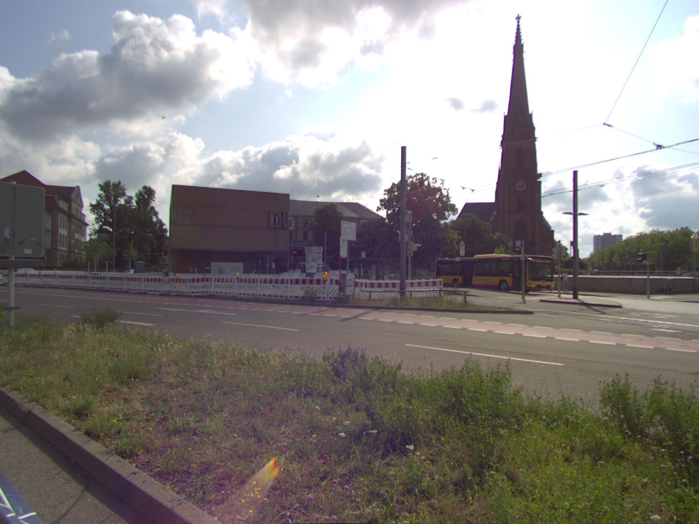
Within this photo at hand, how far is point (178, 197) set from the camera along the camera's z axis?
104ft

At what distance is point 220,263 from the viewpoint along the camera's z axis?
36389 millimetres

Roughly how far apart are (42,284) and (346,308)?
1168 inches

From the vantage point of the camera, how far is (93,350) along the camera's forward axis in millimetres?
7497

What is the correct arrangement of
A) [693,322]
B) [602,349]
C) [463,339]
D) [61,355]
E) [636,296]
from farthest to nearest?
1. [636,296]
2. [693,322]
3. [463,339]
4. [602,349]
5. [61,355]

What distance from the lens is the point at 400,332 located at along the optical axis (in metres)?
10.8

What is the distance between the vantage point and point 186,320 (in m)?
13.3

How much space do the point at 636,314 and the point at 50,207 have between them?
19.8 m

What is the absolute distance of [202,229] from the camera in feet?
107

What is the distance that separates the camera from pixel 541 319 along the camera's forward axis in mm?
14176

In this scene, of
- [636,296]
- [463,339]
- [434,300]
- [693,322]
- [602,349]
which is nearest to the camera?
[602,349]

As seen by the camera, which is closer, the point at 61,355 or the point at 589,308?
the point at 61,355

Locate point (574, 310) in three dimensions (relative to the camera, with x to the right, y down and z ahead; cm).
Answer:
(974, 203, 1917)

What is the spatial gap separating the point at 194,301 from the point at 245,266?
43.0 feet

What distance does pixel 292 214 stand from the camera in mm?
35669

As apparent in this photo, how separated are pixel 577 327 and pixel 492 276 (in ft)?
77.6

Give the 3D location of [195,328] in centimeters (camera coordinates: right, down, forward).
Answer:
(-410, 171, 1146)

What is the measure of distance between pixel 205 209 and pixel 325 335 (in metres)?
25.2

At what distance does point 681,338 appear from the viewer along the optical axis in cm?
1054

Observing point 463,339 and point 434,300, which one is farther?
point 434,300

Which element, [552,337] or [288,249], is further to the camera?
[288,249]

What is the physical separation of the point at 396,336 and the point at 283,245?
1010 inches

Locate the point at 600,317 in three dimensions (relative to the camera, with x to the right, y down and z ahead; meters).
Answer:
(9.12, 1.94, 16.11)
